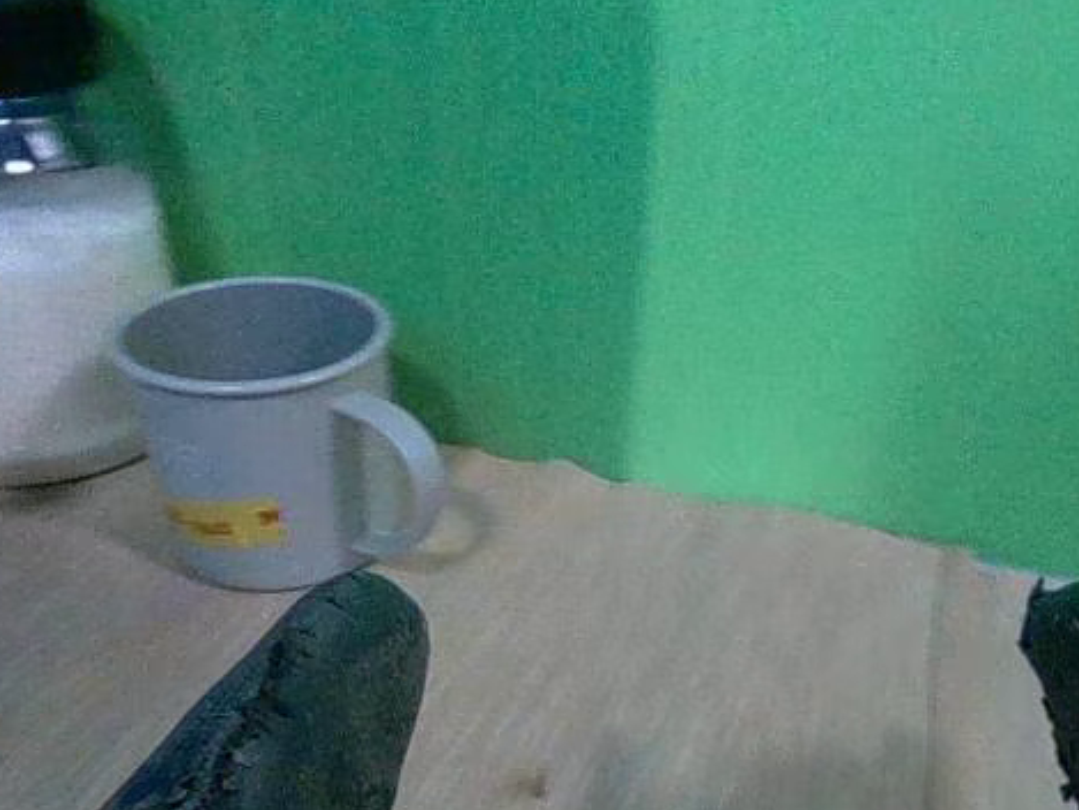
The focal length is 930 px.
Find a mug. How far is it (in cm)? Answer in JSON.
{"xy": [274, 431], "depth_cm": 26.3}
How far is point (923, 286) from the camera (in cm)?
29.3
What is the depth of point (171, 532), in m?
0.328
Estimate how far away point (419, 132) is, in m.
0.311
